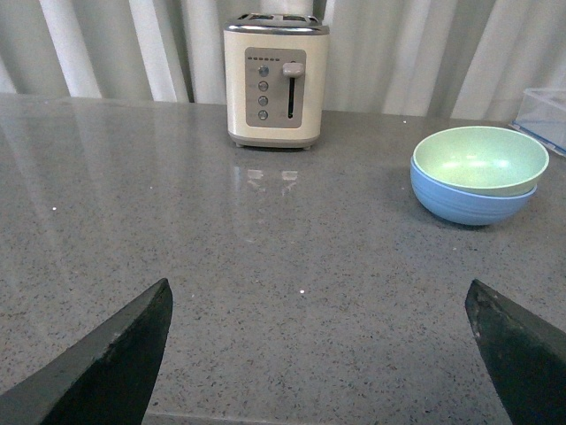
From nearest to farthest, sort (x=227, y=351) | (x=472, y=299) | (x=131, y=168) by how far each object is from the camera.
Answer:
1. (x=472, y=299)
2. (x=227, y=351)
3. (x=131, y=168)

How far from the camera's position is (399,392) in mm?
229

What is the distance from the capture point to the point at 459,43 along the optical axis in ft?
2.348

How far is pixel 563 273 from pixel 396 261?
16.3 centimetres

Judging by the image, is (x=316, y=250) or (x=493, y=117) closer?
(x=316, y=250)

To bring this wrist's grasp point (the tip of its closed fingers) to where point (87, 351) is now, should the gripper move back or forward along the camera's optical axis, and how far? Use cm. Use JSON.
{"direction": "back", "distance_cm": 3.2}

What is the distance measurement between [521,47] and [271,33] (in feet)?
1.795

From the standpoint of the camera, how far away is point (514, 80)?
731 mm

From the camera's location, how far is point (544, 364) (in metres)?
0.074

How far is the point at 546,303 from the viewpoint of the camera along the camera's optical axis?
30.6 centimetres

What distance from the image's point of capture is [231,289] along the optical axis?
311 millimetres

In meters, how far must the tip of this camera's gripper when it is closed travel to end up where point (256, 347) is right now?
0.174

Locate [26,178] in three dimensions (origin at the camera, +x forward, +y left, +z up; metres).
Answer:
(0.473, 0.347, 0.053)

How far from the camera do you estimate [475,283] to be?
0.317 ft

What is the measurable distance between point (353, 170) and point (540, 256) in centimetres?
25.8

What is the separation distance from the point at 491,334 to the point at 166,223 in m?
0.359

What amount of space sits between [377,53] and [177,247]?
0.599m

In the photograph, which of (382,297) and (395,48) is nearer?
(382,297)

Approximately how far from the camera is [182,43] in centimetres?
75.1

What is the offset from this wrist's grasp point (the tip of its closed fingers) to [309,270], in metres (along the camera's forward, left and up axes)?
(0.234, -0.017, -0.029)

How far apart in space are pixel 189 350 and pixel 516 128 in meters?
0.780

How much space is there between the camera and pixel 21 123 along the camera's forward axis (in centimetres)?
65.5

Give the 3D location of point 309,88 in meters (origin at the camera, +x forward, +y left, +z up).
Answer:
(0.520, -0.039, 0.190)

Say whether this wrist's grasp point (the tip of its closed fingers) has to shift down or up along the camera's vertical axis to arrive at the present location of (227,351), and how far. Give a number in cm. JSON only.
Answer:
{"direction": "down", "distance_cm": 7.5}

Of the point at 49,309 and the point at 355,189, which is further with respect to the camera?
the point at 355,189

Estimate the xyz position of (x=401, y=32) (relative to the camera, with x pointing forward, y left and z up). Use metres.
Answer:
(0.691, -0.234, 0.366)

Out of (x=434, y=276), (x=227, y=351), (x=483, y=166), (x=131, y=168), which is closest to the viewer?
(x=227, y=351)
